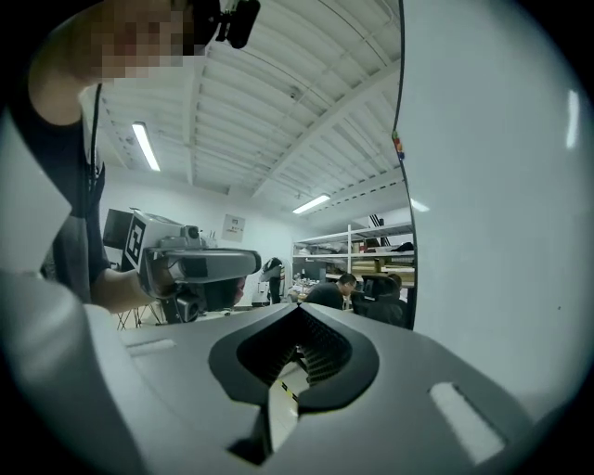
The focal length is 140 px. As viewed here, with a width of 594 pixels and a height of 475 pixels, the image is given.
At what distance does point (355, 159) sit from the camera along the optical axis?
1.983 meters

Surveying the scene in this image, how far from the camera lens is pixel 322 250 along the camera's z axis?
4.225 meters

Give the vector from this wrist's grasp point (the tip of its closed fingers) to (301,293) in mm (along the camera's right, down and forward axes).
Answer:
(54, 758, 1826)

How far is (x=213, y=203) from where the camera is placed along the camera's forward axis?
294.5 centimetres

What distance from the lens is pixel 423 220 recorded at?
30.5 centimetres

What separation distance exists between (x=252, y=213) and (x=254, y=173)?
1.022 metres

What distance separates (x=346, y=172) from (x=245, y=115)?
72.64 inches

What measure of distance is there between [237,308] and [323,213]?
3.296m

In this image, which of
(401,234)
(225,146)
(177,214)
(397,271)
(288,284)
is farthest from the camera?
(177,214)

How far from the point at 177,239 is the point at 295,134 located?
2.088m

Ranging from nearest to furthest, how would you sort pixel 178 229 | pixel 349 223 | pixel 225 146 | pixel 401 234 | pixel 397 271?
pixel 178 229 < pixel 397 271 < pixel 225 146 < pixel 401 234 < pixel 349 223

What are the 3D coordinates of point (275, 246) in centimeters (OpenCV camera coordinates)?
(-58.7, 23.9, 360.0)

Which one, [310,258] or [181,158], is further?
[310,258]

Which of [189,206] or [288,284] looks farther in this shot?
[189,206]

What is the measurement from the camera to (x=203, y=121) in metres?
1.386

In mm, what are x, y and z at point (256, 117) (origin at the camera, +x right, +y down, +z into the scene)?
(-514, -1495, 1404)

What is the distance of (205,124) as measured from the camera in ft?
4.715

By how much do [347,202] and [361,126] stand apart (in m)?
2.060

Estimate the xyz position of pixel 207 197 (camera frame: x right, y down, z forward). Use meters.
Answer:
(-2.097, -0.929, 2.875)

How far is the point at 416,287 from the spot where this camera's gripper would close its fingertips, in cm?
42.5

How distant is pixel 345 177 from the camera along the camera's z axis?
250.0 cm

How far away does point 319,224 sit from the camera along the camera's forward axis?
4089 millimetres

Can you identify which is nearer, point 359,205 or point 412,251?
point 412,251

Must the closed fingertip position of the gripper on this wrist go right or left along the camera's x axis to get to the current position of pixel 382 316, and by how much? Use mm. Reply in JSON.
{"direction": "right", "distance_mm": 597}

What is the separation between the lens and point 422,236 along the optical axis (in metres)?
0.312

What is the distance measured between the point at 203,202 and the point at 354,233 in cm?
325.2

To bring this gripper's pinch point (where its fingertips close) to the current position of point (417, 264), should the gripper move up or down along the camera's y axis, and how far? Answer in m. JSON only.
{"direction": "down", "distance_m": 0.028}
